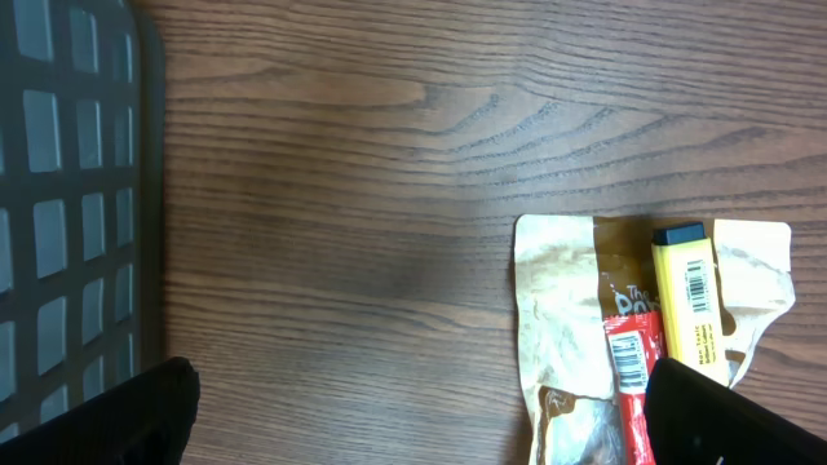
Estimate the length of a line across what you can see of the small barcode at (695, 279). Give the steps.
Physical span ~ 2.5 cm
Edge pixels: (694, 261), (699, 312)
Span in the image = sqrt((699 - 694)**2 + (312 - 261)**2) = 51 px
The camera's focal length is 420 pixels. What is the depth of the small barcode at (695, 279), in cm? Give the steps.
Distance = focal length * physical span / span in the image = 420 * 2.5 / 51 = 20.6 cm
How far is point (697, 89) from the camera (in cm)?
22.6
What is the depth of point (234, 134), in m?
0.23
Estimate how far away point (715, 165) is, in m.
0.23
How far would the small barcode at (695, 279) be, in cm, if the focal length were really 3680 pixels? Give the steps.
Distance = focal length * physical span / span in the image = 3680 * 2.5 / 51 = 180.4 cm
